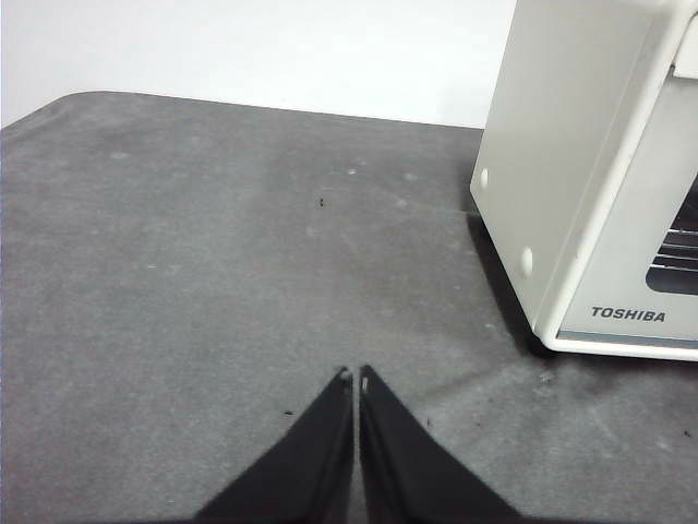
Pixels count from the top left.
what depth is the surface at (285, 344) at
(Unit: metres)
0.302 m
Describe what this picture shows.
A wrist-camera view shows a mostly bare, dark grey surface with a white Toshiba-branded appliance at the right, a pale background behind, and dark gripper fingers at the bottom.
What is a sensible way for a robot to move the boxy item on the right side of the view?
Support it from both sides or underneath, because it looks bulky and may be too big for a small gripper.
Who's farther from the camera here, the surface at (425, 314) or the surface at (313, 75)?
the surface at (313, 75)
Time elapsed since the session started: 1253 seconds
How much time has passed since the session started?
1253 seconds
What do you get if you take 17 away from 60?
43
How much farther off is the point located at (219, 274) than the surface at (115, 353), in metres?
0.072 m
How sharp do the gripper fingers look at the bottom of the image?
They look blurry and out of focus.
